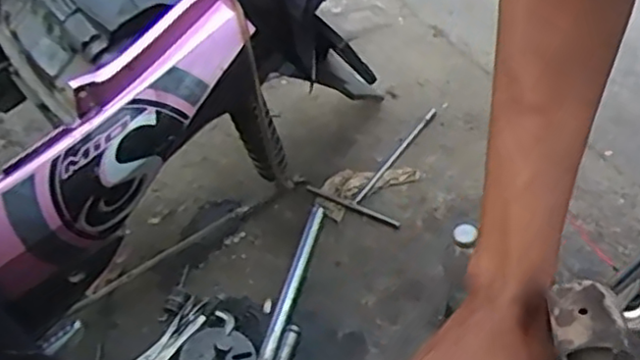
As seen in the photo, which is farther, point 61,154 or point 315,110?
point 315,110

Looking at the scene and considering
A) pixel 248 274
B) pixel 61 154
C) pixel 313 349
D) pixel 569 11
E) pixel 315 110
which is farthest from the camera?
pixel 315 110

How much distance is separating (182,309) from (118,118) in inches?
15.48

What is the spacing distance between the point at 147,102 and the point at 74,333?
0.32m

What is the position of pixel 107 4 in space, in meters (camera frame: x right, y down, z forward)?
(-0.248, -0.206, 0.840)

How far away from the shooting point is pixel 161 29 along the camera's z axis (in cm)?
78.9

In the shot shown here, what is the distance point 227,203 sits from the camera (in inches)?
48.39

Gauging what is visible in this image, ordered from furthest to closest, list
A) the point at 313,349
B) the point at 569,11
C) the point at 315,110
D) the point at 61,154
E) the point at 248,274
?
the point at 315,110
the point at 248,274
the point at 313,349
the point at 61,154
the point at 569,11

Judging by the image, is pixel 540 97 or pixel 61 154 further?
pixel 61 154

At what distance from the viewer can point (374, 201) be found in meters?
1.16

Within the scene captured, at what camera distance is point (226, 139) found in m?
1.31

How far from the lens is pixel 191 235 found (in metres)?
1.16

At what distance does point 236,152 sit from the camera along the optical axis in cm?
133.2

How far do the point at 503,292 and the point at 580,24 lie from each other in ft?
0.51

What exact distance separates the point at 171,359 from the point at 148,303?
135 mm

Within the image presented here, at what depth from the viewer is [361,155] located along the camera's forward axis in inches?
48.10

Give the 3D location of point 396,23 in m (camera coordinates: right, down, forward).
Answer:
(0.179, -0.361, 1.525)

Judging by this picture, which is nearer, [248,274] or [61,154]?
[61,154]

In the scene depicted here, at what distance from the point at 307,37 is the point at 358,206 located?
0.40 metres

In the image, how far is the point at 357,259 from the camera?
42.50 inches

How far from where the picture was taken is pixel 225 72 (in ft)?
2.67

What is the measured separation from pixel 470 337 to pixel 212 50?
0.56 meters

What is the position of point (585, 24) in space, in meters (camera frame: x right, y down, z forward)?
(0.146, -0.086, 0.348)
